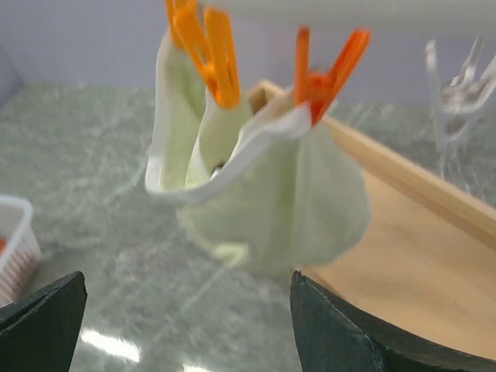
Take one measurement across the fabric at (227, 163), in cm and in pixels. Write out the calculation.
Actual span ≈ 18.2 cm
Edge pixels: (153, 128), (364, 229)
Apparent span = √((364 - 153)² + (229 - 128)²) = 234 px
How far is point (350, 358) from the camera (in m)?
0.088
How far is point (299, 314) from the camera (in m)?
0.133
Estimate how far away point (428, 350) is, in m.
0.077
